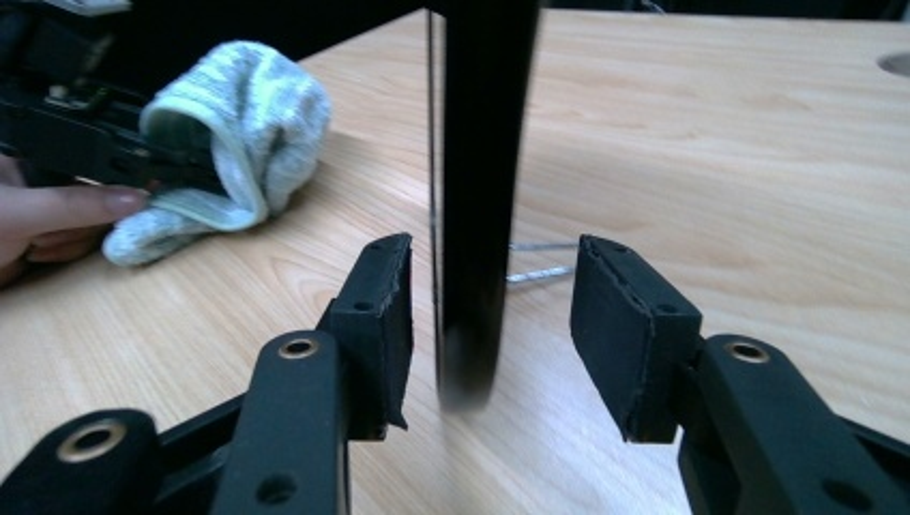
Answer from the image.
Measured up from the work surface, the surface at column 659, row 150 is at 0.0 inches.
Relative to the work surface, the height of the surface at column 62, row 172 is 2.4 inches.
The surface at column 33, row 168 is 2.4 inches above the work surface.
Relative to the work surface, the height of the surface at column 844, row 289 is 0.0 inches.
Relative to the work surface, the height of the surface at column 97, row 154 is 2.5 inches.
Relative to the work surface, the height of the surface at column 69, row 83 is 3.8 inches.
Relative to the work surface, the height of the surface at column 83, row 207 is 1.6 inches.
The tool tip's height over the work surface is 2.8 inches.
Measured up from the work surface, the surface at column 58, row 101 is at 3.6 inches.
